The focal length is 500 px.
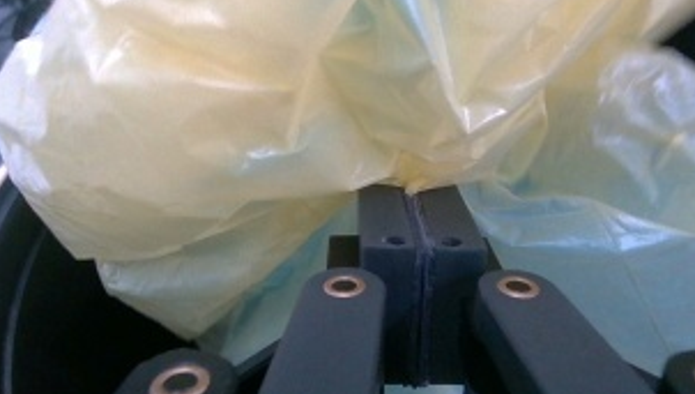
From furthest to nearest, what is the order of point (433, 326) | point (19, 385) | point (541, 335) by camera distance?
point (19, 385)
point (433, 326)
point (541, 335)

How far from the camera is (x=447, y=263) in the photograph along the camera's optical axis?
8.9 centimetres

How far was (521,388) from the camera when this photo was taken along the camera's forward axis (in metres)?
0.06

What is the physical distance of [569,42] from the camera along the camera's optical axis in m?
0.10

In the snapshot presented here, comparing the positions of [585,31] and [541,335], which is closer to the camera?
[541,335]

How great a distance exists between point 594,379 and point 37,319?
15.1 centimetres

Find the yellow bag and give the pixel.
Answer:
(233, 123)

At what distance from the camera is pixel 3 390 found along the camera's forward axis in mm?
128

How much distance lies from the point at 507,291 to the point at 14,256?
14.2cm

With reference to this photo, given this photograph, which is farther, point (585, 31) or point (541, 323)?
point (585, 31)

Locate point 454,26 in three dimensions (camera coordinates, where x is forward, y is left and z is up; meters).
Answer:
(0.099, -0.021, 0.033)

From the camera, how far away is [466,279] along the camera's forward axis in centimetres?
8.9

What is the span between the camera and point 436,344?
0.295 feet

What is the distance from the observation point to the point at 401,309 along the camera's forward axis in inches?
3.51

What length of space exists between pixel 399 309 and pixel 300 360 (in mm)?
30

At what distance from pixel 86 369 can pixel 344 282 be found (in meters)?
0.12

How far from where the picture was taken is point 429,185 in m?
0.11

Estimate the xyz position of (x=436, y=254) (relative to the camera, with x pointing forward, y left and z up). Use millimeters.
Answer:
(89, -16, -10)
